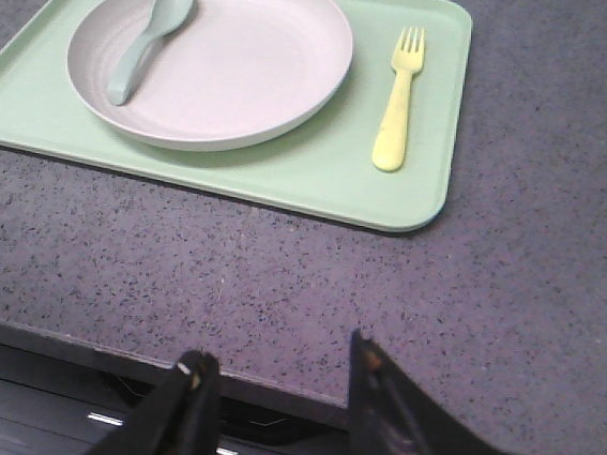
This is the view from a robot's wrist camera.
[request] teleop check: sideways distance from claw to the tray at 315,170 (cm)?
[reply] Right 3 centimeters.
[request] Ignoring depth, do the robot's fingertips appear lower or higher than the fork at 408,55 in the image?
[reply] Lower.
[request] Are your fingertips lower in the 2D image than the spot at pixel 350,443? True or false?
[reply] False.
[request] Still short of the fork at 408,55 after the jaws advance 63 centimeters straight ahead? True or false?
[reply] False.
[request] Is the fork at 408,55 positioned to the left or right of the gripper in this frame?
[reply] Right.
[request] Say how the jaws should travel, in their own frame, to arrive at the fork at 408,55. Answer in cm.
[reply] Right 11 centimeters, up 6 centimeters, forward 37 centimeters.
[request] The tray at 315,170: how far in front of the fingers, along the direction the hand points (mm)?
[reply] ~270 millimeters.
